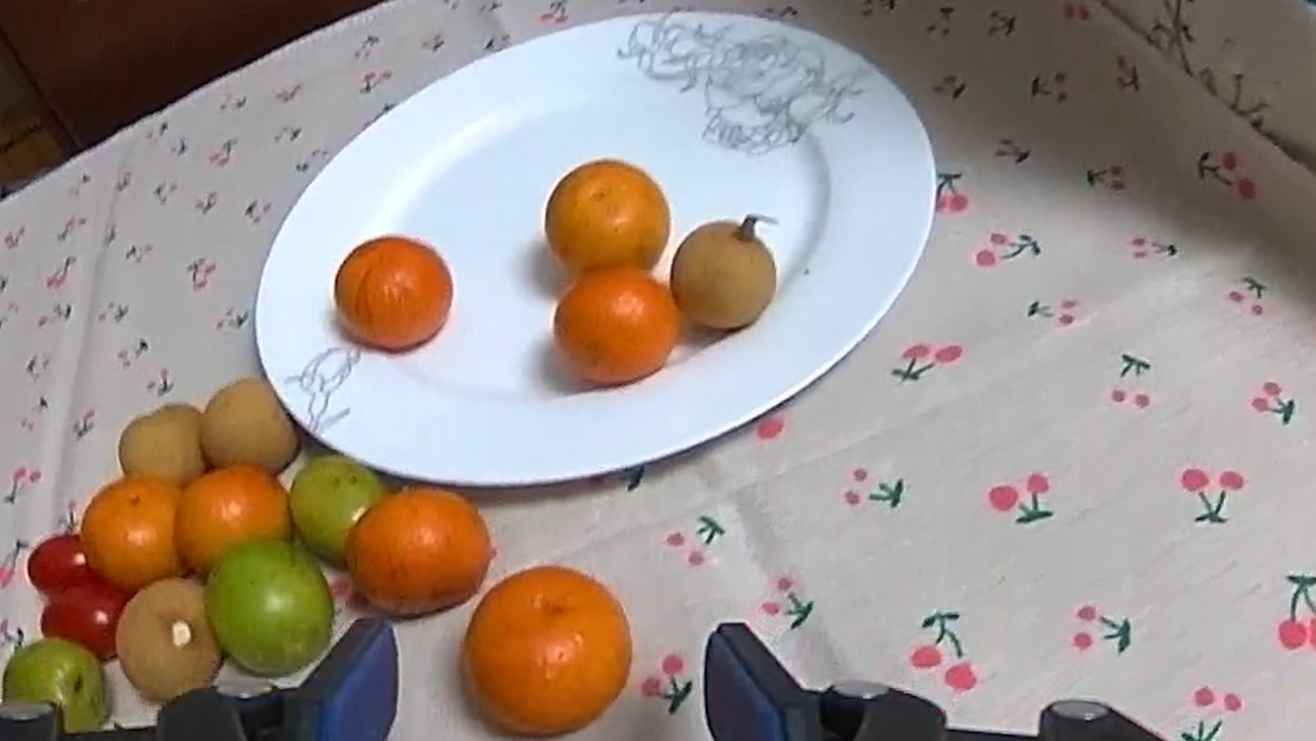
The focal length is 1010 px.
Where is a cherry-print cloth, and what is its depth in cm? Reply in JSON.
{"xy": [1240, 415], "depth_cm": 19.0}
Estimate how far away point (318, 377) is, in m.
0.275
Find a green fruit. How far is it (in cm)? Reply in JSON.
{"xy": [269, 599], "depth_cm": 21.9}
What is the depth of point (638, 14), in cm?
38.3
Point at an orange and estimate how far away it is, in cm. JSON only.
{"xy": [547, 648], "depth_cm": 18.7}
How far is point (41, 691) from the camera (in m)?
0.219
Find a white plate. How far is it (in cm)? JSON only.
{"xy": [744, 116], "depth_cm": 31.2}
